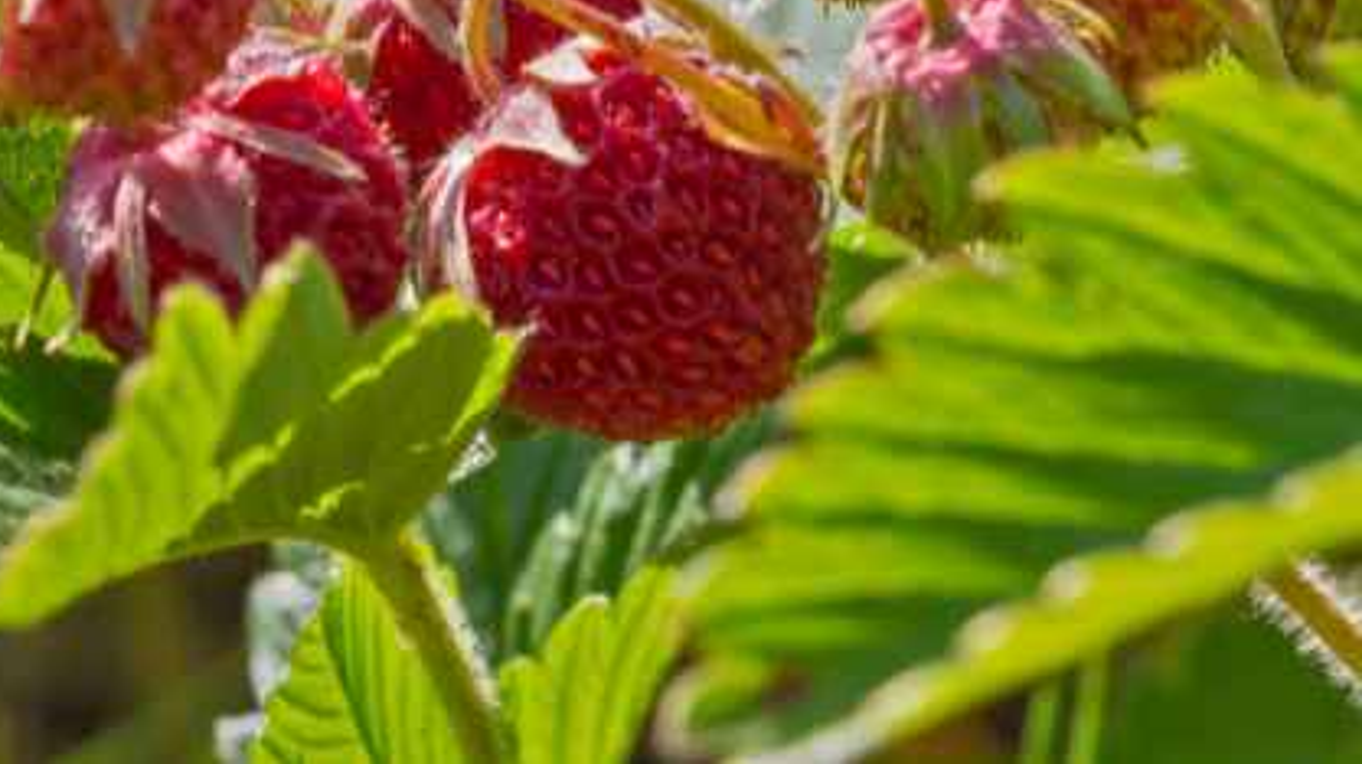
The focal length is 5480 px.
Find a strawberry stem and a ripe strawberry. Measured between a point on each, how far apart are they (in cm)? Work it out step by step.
Strawberry stem: pixel (667, 4), depth ≈ 18.6 cm
Ripe strawberry: pixel (625, 253), depth ≈ 18.7 cm
Offset across the image ≈ 0.9 cm
Depth offset = 18.7 − 18.6 = 0.1 cm
Straight-line distance = √(offset across the image² + depth offset²) = √(0.9² + 0.1²) = 0.9 cm
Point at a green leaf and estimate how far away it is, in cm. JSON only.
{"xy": [145, 468], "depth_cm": 16.7}
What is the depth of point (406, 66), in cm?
19.6
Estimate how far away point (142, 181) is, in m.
0.182
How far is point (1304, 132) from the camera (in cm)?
16.4
